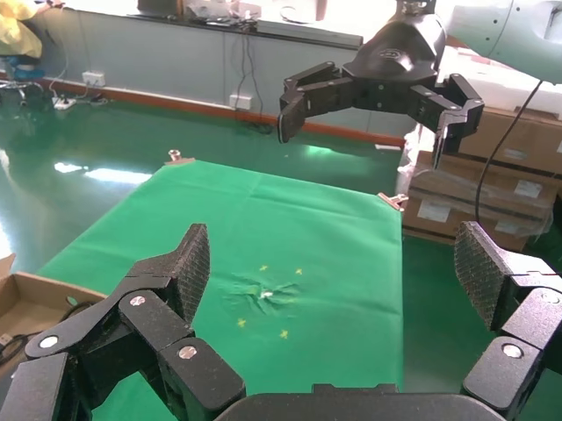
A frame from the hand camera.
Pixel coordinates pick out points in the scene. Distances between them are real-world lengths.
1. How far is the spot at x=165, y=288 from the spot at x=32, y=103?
approximately 158.7 inches
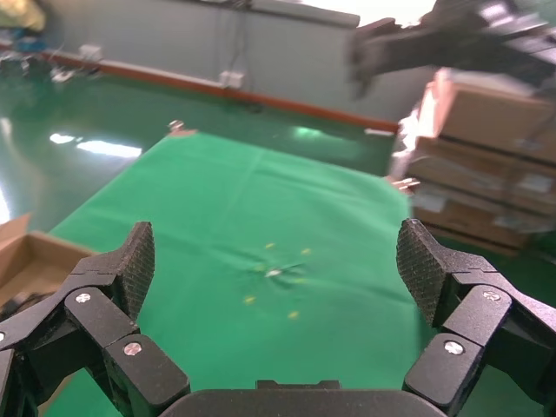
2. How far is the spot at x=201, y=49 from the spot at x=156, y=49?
approximately 16.9 inches
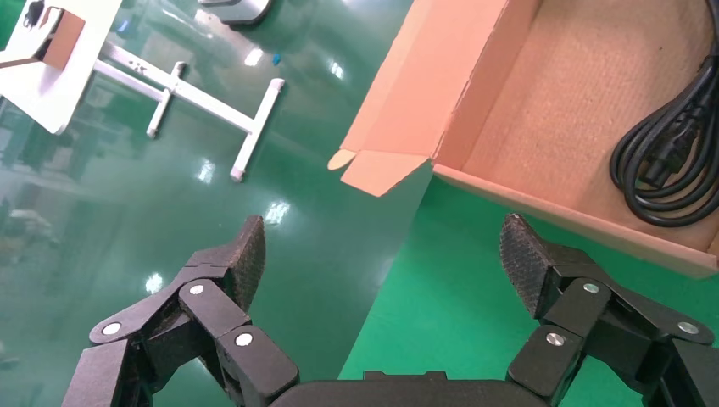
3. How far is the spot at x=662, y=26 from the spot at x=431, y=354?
approximately 12.1 inches
